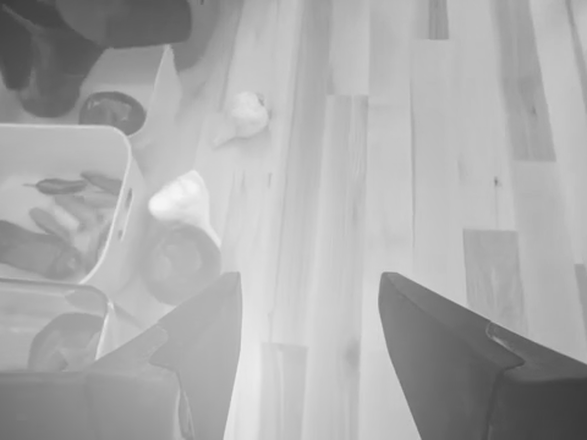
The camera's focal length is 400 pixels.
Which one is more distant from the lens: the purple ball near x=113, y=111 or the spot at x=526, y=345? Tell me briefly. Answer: The purple ball near x=113, y=111 is farther.
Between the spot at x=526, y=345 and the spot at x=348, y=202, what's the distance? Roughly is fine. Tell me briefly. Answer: It comes to 318mm.
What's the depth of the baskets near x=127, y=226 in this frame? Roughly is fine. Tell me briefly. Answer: 327mm from the camera.
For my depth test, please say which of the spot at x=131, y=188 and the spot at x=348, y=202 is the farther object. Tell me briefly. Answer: That's the spot at x=348, y=202.
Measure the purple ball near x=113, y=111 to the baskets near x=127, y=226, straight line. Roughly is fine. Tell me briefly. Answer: It comes to 126mm.
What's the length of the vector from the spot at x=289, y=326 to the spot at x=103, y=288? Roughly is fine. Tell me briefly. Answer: Estimated: 161mm.
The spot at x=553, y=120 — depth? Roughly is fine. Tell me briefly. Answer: Approximately 403mm.
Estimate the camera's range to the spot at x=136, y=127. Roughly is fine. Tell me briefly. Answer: That's 383mm.
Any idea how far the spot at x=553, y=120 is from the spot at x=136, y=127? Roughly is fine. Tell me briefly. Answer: approx 413mm
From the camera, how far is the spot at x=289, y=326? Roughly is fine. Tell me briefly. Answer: Estimated at 341mm.
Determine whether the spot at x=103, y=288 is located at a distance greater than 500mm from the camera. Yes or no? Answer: no
